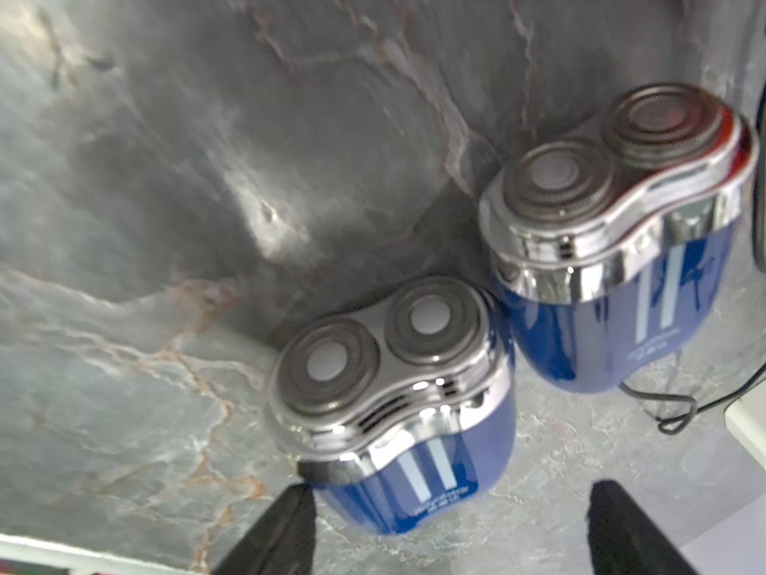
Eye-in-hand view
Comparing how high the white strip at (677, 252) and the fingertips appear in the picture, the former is higher.
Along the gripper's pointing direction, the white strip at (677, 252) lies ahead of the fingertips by 1.4 centimeters.
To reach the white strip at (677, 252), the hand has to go right.
